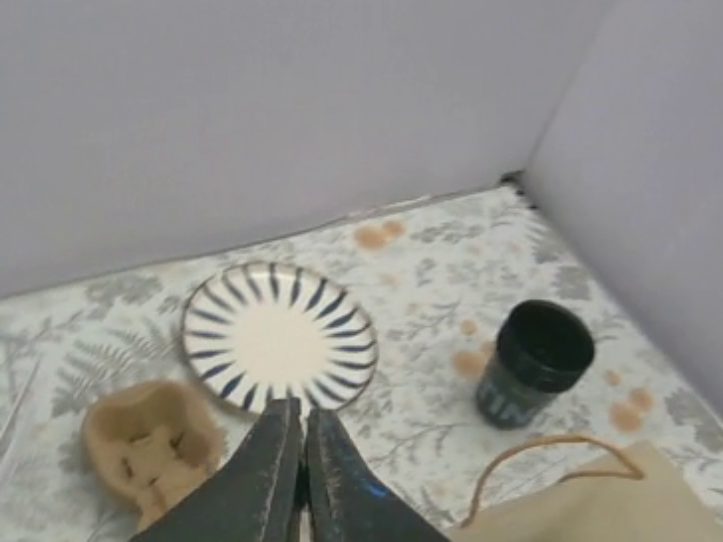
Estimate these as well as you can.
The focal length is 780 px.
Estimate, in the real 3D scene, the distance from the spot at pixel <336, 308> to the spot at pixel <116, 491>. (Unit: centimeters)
33.2 cm.
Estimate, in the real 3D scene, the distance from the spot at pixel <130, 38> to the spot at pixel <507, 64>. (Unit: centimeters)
47.1 cm.
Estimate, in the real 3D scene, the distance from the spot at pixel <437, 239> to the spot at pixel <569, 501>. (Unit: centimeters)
58.5 cm.
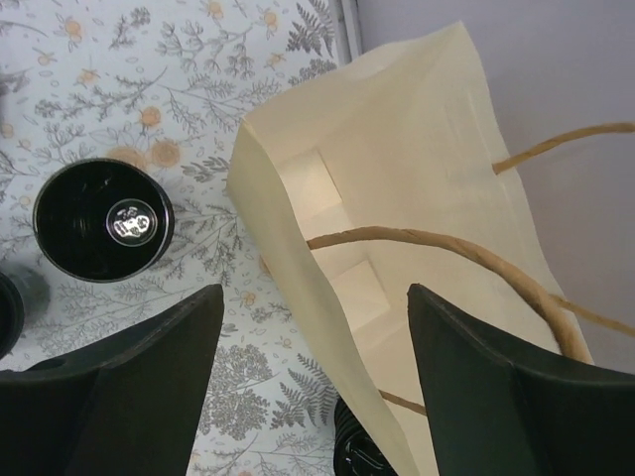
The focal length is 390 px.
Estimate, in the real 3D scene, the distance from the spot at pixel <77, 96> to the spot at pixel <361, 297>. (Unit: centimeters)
36.2 cm.
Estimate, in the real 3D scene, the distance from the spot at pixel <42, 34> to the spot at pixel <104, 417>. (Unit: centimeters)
44.1 cm.
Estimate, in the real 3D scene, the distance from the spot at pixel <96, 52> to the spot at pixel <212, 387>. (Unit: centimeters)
36.2 cm.
